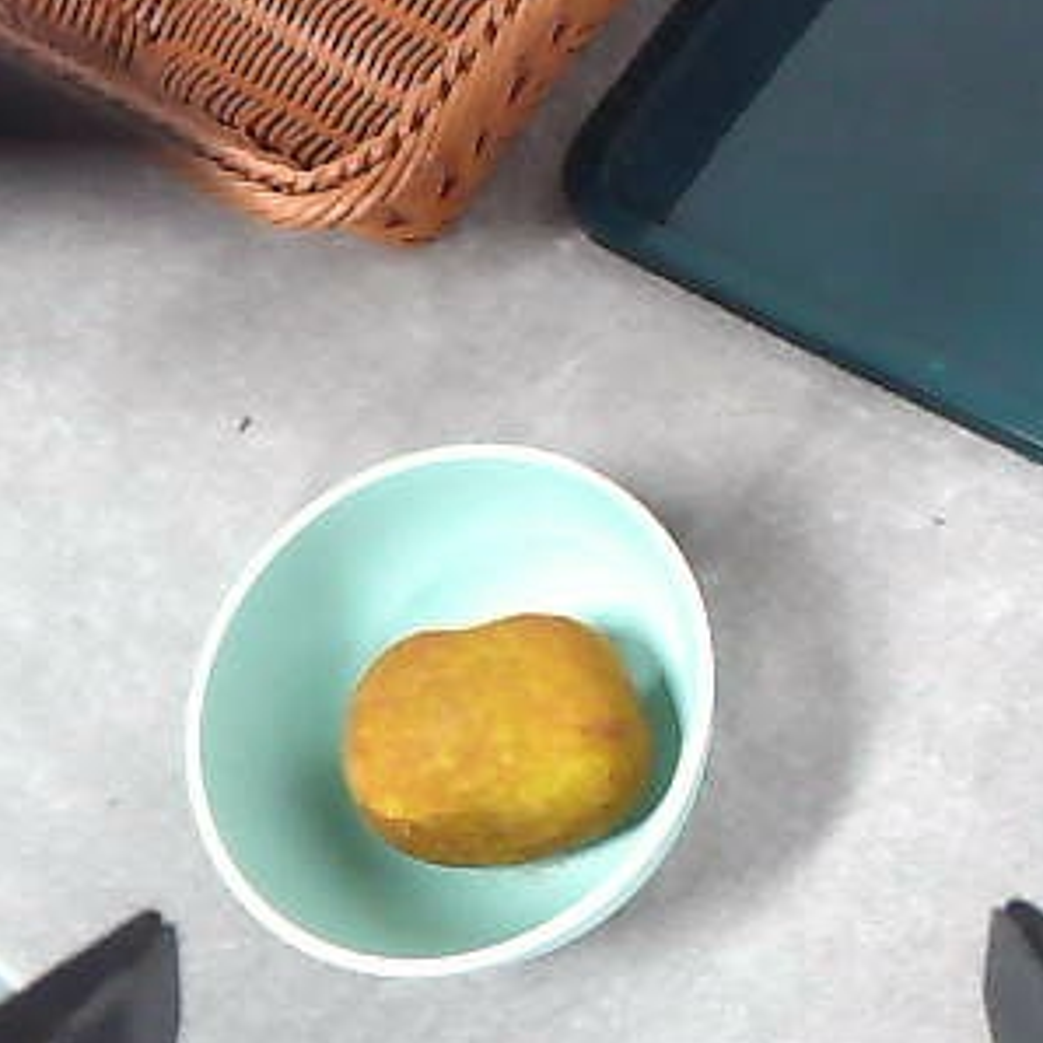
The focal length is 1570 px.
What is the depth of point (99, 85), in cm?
44.1
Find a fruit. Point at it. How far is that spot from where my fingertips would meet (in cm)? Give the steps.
Where the fingertips would meet: at (593, 958), depth ≈ 12.3 cm
Fruit: at (498, 740), depth ≈ 34.5 cm
Forward = object depth − fingertip depth = 34.5 − 12.3 = 22.2 cm
Right of the fingertips ≈ -1.9 cm
Down from the fingertips ≈ 0.6 cm
Straight-line distance = √(forward² + right² + down²) = √(22.2² + (-1.9)² + 0.6²) = 22.3 cm
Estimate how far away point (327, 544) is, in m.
0.376
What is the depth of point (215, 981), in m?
0.389
